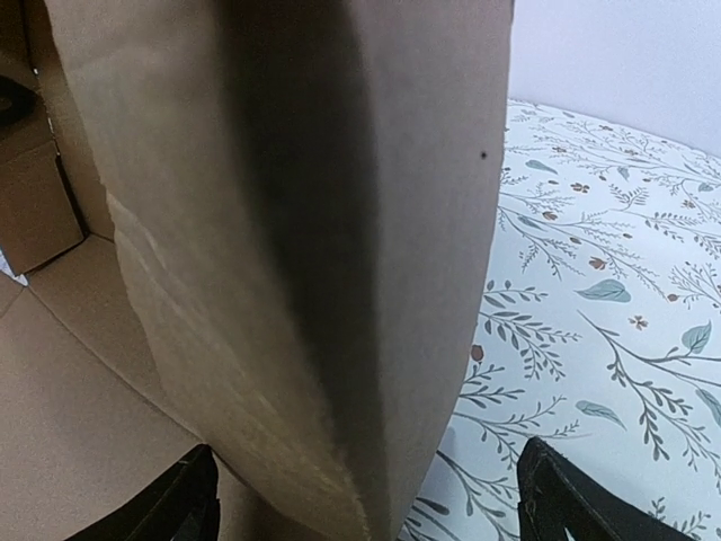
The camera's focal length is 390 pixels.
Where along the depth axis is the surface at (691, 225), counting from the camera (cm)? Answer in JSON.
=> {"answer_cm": 22.1}
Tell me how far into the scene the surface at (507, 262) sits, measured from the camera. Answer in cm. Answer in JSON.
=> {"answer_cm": 21.3}
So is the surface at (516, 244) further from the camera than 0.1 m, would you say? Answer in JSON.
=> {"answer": true}
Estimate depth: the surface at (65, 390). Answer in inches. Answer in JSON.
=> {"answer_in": 5.5}
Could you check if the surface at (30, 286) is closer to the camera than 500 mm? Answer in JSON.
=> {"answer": true}
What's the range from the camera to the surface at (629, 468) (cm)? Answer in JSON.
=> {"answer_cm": 11.0}
